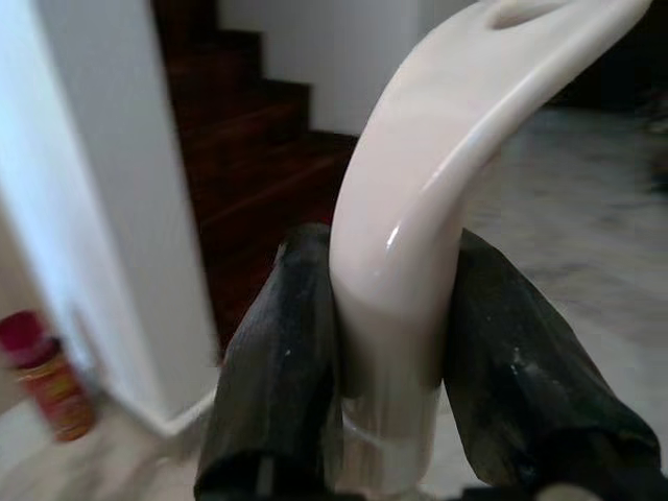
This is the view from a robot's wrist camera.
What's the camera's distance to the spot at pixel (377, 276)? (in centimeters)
6.0 cm.
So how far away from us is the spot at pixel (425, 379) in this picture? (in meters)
0.074 m.
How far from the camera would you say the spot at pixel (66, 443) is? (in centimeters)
91.7 cm.
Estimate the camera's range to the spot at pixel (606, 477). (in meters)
0.068 m.
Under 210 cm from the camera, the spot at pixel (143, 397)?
Yes.
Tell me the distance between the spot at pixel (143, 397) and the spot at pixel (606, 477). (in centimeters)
94.0 cm.
